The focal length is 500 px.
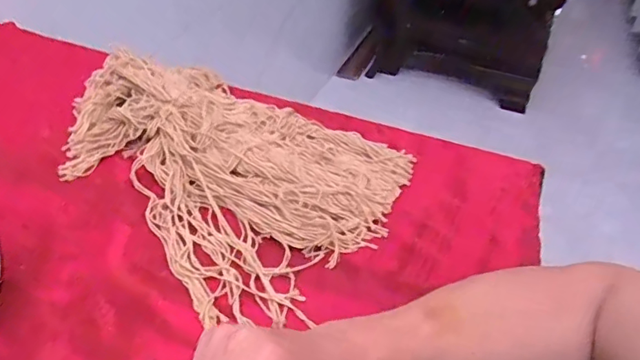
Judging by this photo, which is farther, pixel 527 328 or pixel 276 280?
pixel 276 280

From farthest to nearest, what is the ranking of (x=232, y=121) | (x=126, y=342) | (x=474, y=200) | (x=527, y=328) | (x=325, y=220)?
(x=232, y=121) → (x=474, y=200) → (x=325, y=220) → (x=126, y=342) → (x=527, y=328)

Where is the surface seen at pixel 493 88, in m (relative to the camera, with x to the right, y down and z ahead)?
(0.805, -0.425, 2.302)

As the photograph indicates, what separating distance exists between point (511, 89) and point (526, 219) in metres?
1.945

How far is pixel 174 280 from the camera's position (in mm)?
422

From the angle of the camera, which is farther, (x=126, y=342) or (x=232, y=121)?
(x=232, y=121)

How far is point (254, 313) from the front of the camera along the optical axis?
15.64 inches

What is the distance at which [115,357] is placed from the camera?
1.222 ft

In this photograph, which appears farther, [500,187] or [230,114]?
[230,114]

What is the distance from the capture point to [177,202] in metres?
0.479

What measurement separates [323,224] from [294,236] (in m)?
0.028

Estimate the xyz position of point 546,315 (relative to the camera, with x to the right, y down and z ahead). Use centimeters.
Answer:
(15.0, 9.0, 32.6)

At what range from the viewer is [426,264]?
445 mm

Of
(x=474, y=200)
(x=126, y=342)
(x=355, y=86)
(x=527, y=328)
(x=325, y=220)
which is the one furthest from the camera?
(x=355, y=86)

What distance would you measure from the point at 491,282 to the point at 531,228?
13.5cm

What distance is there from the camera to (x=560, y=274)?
14.01 inches

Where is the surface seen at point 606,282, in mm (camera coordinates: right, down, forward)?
(198, 71, 338)

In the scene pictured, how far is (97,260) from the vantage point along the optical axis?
439mm

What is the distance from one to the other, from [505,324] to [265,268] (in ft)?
0.646

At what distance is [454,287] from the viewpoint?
0.355 metres

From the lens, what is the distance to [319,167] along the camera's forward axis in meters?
0.500

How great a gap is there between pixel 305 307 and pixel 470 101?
6.416 ft

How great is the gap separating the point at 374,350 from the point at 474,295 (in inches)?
3.56
